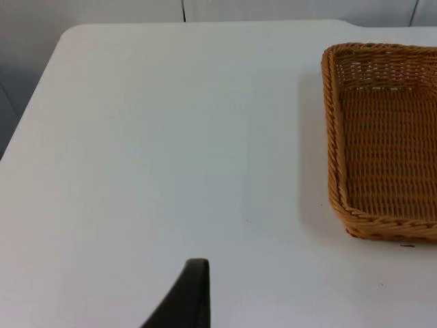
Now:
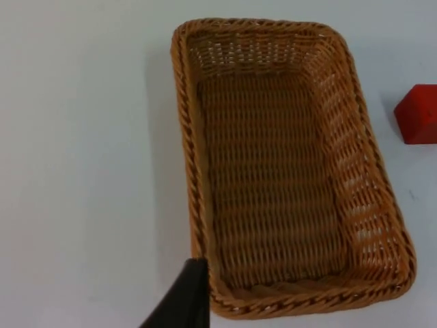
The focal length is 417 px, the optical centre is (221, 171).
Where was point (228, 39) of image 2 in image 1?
[367, 59]
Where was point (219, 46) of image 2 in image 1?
[359, 64]
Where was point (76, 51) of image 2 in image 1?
[250, 73]
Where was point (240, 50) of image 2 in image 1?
[376, 68]
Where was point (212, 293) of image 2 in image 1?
[343, 205]
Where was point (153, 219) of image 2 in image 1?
[298, 177]
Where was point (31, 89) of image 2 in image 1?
[219, 94]
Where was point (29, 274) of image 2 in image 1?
[208, 198]
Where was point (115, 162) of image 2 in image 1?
[272, 139]
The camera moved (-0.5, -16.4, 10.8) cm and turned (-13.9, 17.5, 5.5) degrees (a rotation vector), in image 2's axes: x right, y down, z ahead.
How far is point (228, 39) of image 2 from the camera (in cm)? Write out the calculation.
Same point in image 1: (367, 59)
Lens distortion: small
With the camera's turn undone = (367, 59) rotated by (13.9, -17.5, -5.5) degrees = (225, -58)
Shift in y = -58 - 39 = -97 px
Pixels from centre = -58 - 171 = -229 px
Depth = (focal length × move down - pixels from centre × move ahead) / shift = (417 × (-16.4) - (-229) × 10.8) / (-97) = (-6838.8 - (-2473.2)) / (-97) = -4365.6 / (-97) = 45.0 cm
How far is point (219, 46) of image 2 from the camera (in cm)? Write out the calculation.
Same point in image 1: (359, 64)
Lens distortion: small
With the camera's turn undone = (359, 64) rotated by (13.9, -17.5, -5.5) degrees = (217, -53)
Shift in y = -53 - 46 = -99 px
Pixels from centre = -53 - 171 = -224 px
Depth = (focal length × move down - pixels from centre × move ahead) / shift = (417 × (-16.4) - (-224) × 10.8) / (-99) = (-6838.8 - (-2419.2)) / (-99) = -4419.6 / (-99) = 44.6 cm
